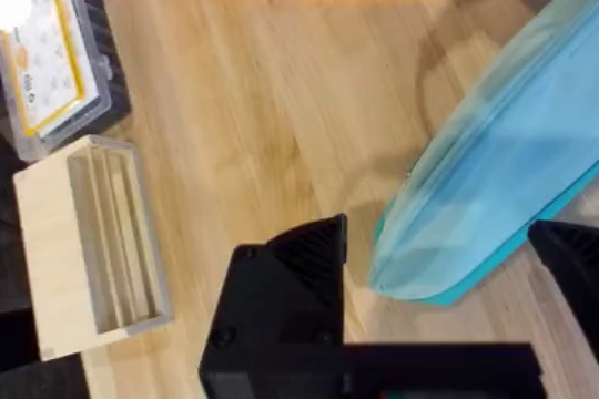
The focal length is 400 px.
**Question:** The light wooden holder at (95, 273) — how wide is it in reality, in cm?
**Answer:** Around 11.8 cm.

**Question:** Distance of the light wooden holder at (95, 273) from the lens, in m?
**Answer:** Around 0.361 m.

